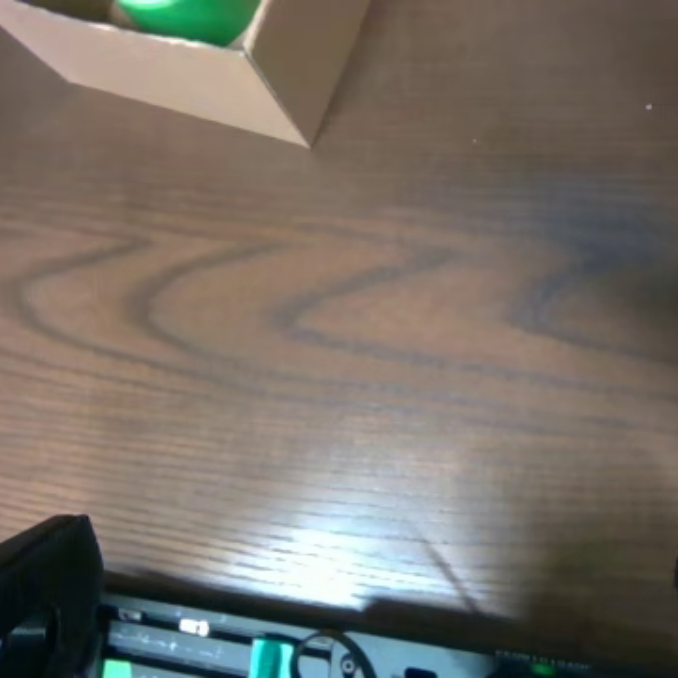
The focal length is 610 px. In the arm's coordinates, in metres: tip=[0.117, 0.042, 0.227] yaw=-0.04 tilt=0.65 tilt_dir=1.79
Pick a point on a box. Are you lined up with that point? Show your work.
Box: at (253, 85)
Spot straight below the gripper: (470, 488)
Gap right in the picture ≈ -0.100 m
Gap up in the picture ≈ 0.198 m
Picture right, in the arm's axes = (cos(yaw), sin(yaw)) = (cos(-0.04), sin(-0.04)) = (0.999, -0.040)
Picture up, in the arm's axes = (-sin(yaw), cos(yaw)) = (0.040, 0.999)
Move = gap right × picture right + gap up × picture up = -0.100 × (0.999, -0.040) + 0.198 × (0.040, 0.999) = (-0.092, 0.202) m
New position = tip + move = (0.117, 0.042) + (-0.092, 0.202) = (0.025, 0.244) m
Length of the move = √((-0.092)² + 0.202²) = 0.222 m
Lined up (within 0.02 m)? 0.222 ≥ 0.02, so no
